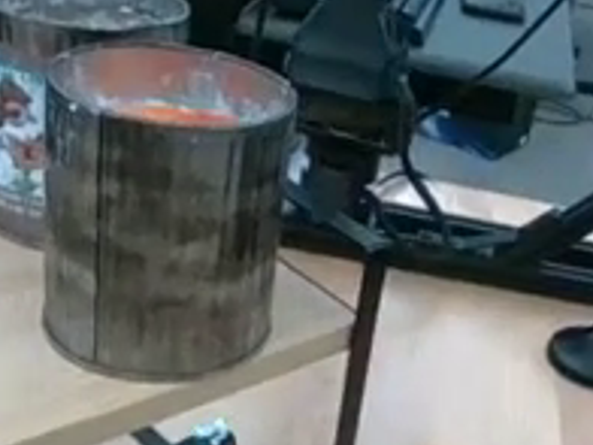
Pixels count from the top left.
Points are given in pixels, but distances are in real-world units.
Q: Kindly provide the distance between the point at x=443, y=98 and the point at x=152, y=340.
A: approx 72.4 cm
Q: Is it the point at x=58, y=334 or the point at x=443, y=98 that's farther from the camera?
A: The point at x=443, y=98 is further away.
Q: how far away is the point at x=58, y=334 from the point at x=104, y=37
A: Estimated: 10.4 cm.
